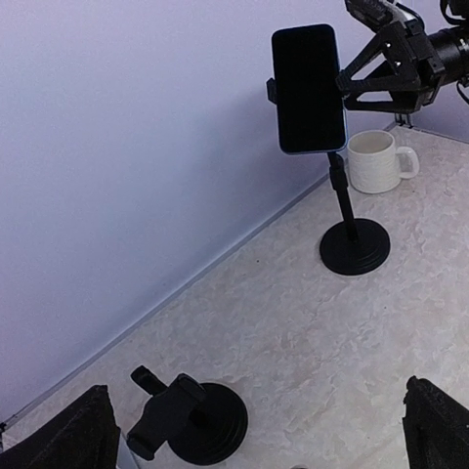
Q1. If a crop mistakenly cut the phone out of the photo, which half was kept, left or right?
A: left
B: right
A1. A

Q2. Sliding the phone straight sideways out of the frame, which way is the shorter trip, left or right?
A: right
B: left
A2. A

